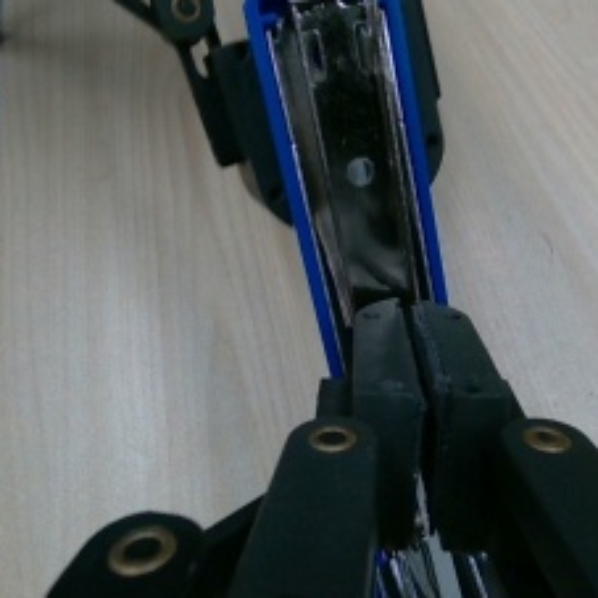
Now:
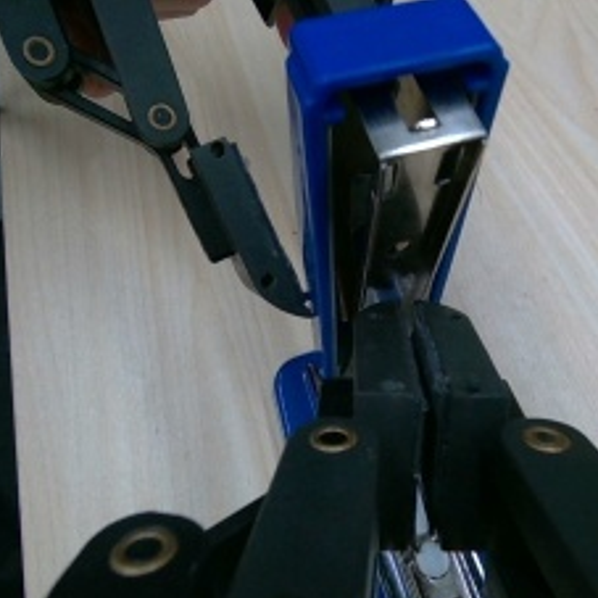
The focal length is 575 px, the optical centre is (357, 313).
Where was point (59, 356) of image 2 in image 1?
[48, 427]
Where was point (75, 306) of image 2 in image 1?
[71, 365]
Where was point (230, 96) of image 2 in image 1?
hidden
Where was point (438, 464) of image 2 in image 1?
on the gripper
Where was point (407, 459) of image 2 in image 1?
on the gripper
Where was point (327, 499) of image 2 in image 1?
on the gripper
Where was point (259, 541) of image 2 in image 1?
on the gripper
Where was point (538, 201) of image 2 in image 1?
out of view
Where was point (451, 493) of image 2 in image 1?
on the gripper
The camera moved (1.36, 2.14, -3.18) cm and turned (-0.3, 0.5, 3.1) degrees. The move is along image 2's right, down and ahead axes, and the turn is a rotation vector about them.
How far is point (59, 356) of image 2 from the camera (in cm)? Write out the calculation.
In image 1: (48, 427)
Lens distortion: small
With the camera's turn undone = (48, 427) rotated by (0.3, -0.5, -3.1) degrees = (48, 441)
Disparity in y = 441 - 356 = 85 px
Pixels from centre = 441 - 313 = 128 px
Depth = (focal length · move down - pixels from centre · move ahead) / disparity = (575 · 2.14 - 128 · (-3.18)) / 85 = (1230.5 - (-407.04)) / 85 = 1637.54 / 85 = 19.3 cm
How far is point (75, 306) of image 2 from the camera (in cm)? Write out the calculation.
In image 1: (71, 365)
Lens distortion: small
With the camera's turn undone = (71, 365) rotated by (0.3, -0.5, -3.1) degrees = (68, 378)
Disparity in y = 378 - 306 = 72 px
Pixels from centre = 378 - 313 = 65 px
Depth = (focal length · move down - pixels from centre · move ahead) / disparity = (575 · 2.14 - 65 · (-3.18)) / 72 = (1230.5 - (-206.7)) / 72 = 1437.2 / 72 = 20.0 cm
